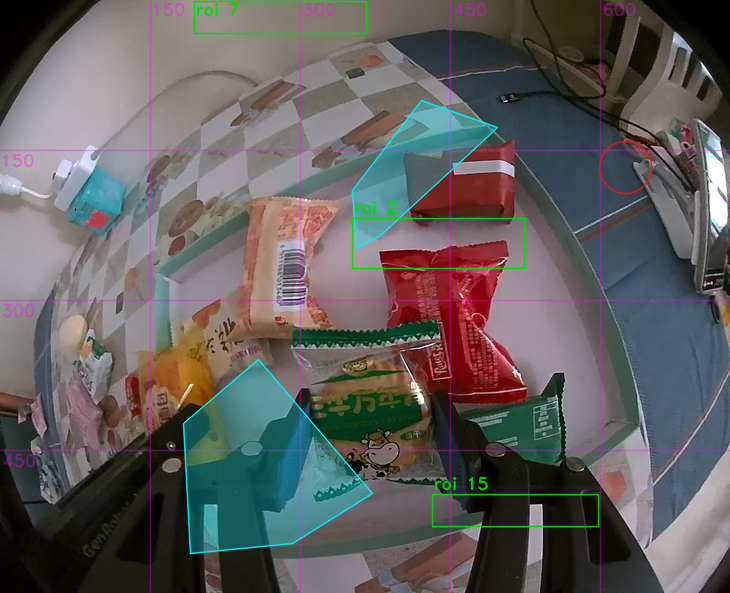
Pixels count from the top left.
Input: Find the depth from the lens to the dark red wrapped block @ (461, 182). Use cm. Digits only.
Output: 14.2
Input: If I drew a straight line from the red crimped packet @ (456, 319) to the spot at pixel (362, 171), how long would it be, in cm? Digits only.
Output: 12.4
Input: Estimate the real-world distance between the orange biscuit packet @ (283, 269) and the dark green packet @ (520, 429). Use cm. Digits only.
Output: 14.5
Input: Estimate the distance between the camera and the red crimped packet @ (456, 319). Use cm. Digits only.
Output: 11.9
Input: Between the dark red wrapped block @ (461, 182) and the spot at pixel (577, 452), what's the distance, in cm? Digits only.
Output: 18.1
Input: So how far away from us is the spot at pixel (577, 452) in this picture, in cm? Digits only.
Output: 12.6
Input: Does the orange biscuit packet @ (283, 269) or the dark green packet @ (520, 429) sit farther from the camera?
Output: orange biscuit packet
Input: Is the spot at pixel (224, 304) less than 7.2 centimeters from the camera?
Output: No
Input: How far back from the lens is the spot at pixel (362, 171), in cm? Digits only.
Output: 17.4
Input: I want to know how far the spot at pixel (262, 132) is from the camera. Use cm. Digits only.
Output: 23.3
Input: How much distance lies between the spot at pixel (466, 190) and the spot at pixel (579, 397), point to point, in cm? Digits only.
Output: 14.3
